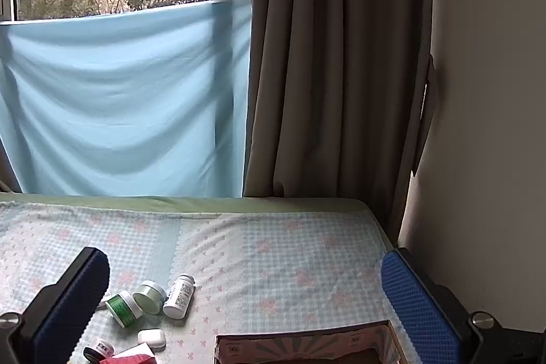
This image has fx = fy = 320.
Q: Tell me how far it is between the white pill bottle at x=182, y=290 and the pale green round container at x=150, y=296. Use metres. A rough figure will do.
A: About 0.08 metres.
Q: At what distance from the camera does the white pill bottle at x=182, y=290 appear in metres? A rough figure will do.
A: About 0.66 metres.
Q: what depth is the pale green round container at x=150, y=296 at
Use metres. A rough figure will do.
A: About 0.62 metres.
